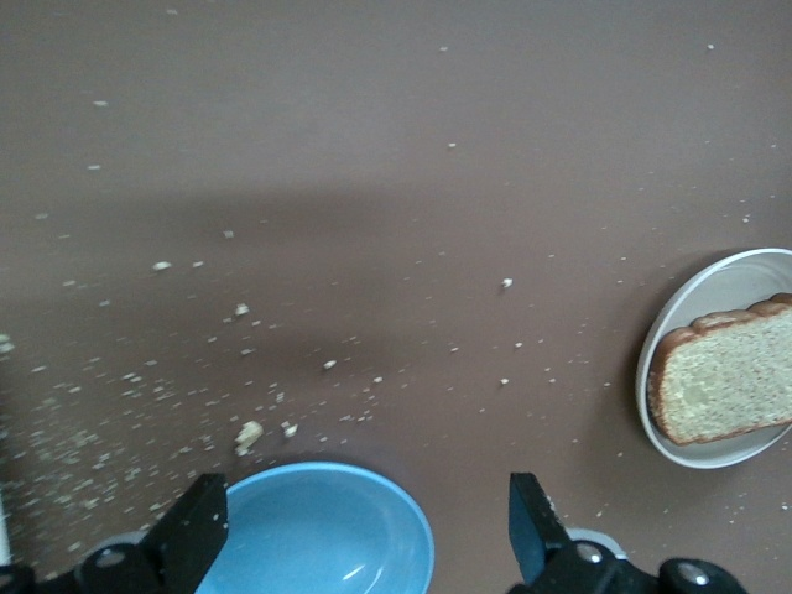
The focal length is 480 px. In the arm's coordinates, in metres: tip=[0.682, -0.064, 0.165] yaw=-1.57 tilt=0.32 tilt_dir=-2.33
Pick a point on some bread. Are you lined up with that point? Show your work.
Bread: pixel (731, 384)
Going straight down, the gripper lands at: (324, 319)
Offset right in the image ≈ 0.330 m
Offset up in the image ≈ -0.083 m
Image right, in the arm's axes = (cos(yaw), sin(yaw)) = (cos(-1.57), sin(-1.57)) = (0.001, -1.000)
Image up, in the arm's axes = (-sin(yaw), cos(yaw)) = (1.000, 0.001)
Move = offset right * image right + offset up * image up = 0.330 * (0.001, -1.000) + (-0.083) * (1.000, 0.001) = (-0.083, -0.330) m
Goal = tip + move = (0.682, -0.064) + (-0.083, -0.330) = (0.599, -0.394) m
Length of the move = sqrt((-0.083)^2 + (-0.330)^2) = 0.340 m
Lined up (within 0.02 m)? 0.340 >= 0.02, so no
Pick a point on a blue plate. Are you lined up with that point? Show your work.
Blue plate: pixel (297, 543)
Going straight down, the gripper lands at: (324, 319)
Offset right in the image ≈ -0.034 m
Offset up in the image ≈ -0.176 m
Image right, in the arm's axes = (cos(yaw), sin(yaw)) = (cos(-1.57), sin(-1.57)) = (0.001, -1.000)
Image up, in the arm's axes = (-sin(yaw), cos(yaw)) = (1.000, 0.001)
Move = offset right * image right + offset up * image up = -0.034 * (0.001, -1.000) + (-0.176) * (1.000, 0.001) = (-0.176, 0.034) m
Goal = tip + move = (0.682, -0.064) + (-0.176, 0.034) = (0.506, -0.030) m
Length of the move = sqrt((-0.176)^2 + 0.034^2) = 0.179 m
Lined up (within 0.02 m)? 0.179 >= 0.02, so no
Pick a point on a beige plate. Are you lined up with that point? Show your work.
Beige plate: pixel (693, 309)
Going straight down, the gripper lands at: (324, 319)
Offset right in the image ≈ 0.299 m
Offset up in the image ≈ -0.021 m, after correcting for the viewing angle (in raw pixels, the point is above the landing spot)
Image right, in the arm's axes = (cos(yaw), sin(yaw)) = (cos(-1.57), sin(-1.57)) = (0.001, -1.000)
Image up, in the arm's axes = (-sin(yaw), cos(yaw)) = (1.000, 0.001)
Move = offset right * image right + offset up * image up = 0.299 * (0.001, -1.000) + (-0.021) * (1.000, 0.001) = (-0.021, -0.299) m
Goal = tip + move = (0.682, -0.064) + (-0.021, -0.299) = (0.661, -0.363) m
Length of the move = sqrt((-0.021)^2 + (-0.299)^2) = 0.300 m
Lined up (within 0.02 m)? 0.300 >= 0.02, so no
